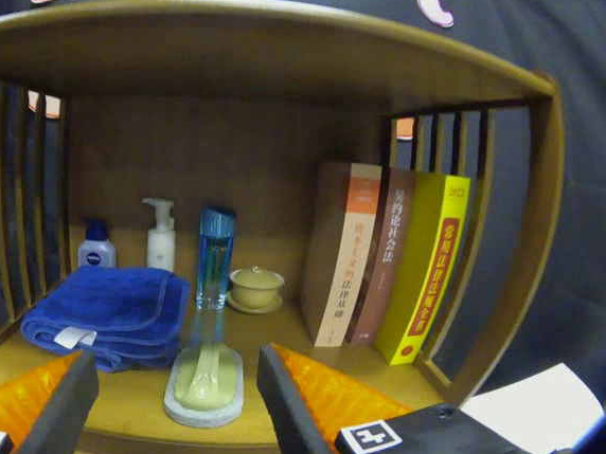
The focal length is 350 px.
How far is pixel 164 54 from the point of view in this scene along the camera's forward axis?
29.0 centimetres

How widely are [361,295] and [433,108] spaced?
0.324m

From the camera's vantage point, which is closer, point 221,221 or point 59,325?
point 59,325

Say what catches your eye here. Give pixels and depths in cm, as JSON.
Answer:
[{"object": "pale scrubbing brush", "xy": [206, 380], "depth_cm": 29.6}, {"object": "tall blue bottle", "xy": [214, 258], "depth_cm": 53.4}, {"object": "white pump bottle", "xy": [160, 235], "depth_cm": 52.5}, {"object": "wooden cabinet", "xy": [229, 52], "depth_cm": 29.4}, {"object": "folded blue towel", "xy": [112, 313], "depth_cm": 35.3}, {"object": "saucer", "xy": [256, 307], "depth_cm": 54.8}]

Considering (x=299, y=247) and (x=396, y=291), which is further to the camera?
(x=299, y=247)

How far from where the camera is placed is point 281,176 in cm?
59.4

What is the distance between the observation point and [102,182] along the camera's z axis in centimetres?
51.6

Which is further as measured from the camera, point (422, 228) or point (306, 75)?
point (422, 228)

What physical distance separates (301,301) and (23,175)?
512 mm

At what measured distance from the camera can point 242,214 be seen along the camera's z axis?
592 millimetres

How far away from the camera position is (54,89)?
1.238ft

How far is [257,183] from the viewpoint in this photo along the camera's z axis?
1.927 ft

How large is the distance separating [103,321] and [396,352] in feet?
1.256

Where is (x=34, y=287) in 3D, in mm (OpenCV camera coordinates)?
(-392, 112, 398)

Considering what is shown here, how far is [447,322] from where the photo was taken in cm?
41.1

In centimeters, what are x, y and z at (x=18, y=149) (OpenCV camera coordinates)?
(-35.2, -11.8, 32.2)

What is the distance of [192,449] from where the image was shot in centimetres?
25.6

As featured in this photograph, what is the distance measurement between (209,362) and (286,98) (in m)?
0.445
